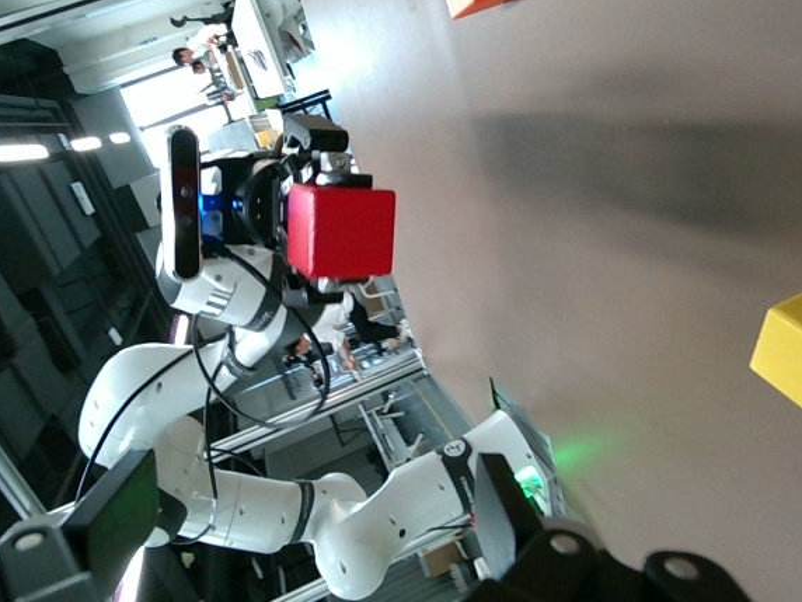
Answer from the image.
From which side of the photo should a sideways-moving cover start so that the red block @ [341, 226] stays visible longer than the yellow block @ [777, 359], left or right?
Right
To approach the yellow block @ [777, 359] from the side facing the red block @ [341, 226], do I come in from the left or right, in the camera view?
Left
